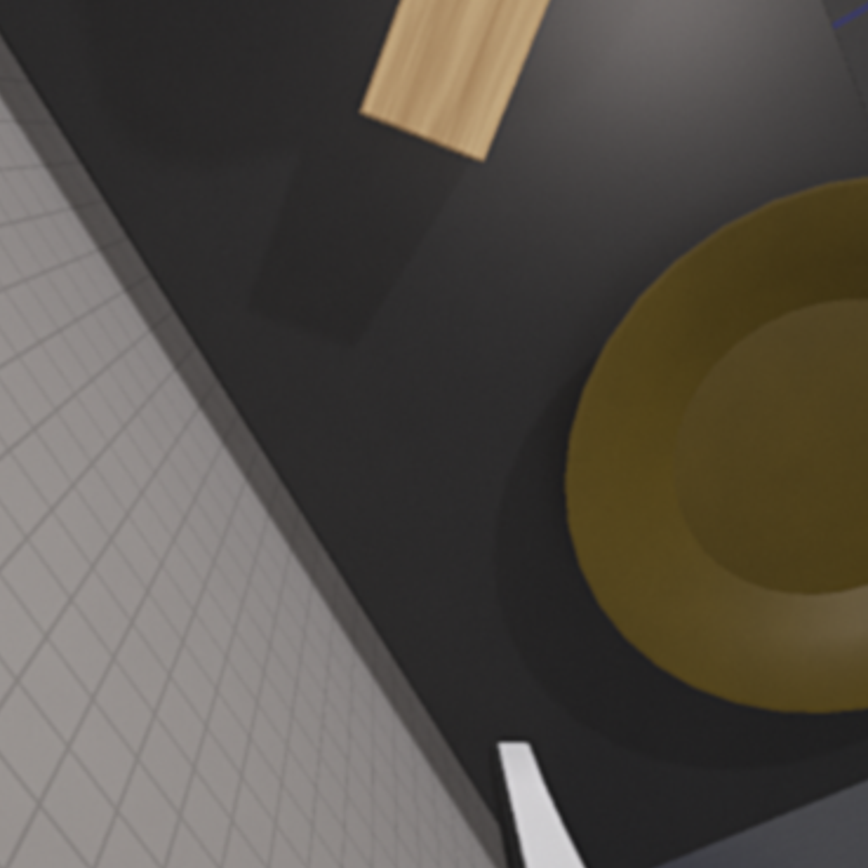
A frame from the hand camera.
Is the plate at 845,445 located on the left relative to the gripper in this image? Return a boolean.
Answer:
False
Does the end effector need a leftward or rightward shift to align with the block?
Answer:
Right
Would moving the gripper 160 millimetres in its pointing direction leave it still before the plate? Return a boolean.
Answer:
True
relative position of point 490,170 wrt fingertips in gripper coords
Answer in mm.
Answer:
Right by 71 millimetres; up by 76 millimetres; forward by 272 millimetres
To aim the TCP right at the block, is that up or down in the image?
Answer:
Up
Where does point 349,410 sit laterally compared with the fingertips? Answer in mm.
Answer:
Right by 16 millimetres
